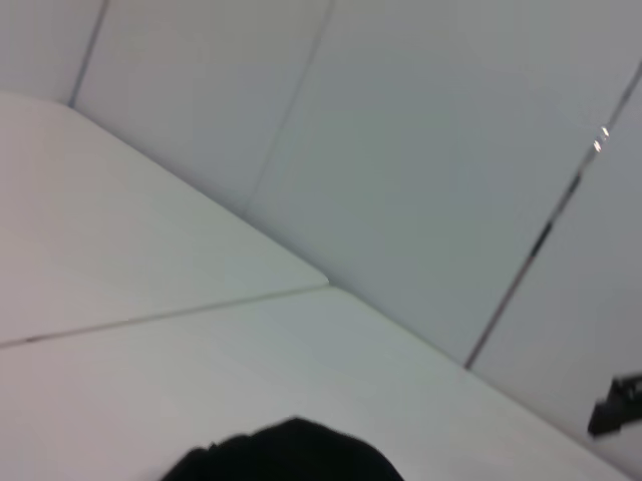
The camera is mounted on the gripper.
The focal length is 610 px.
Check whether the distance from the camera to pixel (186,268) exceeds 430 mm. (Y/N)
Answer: Y.
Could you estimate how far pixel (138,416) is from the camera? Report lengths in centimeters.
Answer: Roughly 39 cm.
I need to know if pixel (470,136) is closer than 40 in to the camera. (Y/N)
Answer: Y.
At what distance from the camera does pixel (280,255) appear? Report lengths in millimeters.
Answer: The depth is 841 mm.
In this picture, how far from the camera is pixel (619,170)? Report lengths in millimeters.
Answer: Depth: 685 mm.
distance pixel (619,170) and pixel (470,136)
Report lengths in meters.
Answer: 0.17 m or so.
